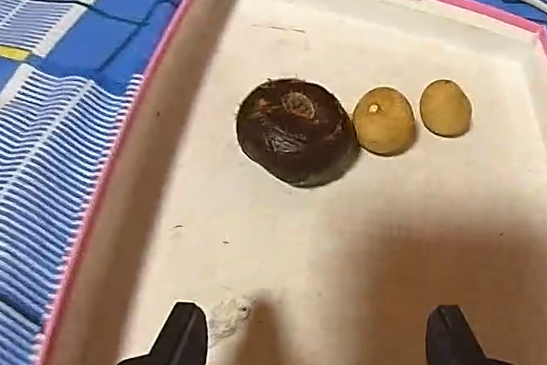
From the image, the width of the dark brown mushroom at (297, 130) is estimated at 45 millimetres.
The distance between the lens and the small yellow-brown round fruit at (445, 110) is 215 millimetres.
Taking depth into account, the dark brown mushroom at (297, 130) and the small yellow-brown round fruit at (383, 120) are 37 millimetres apart.
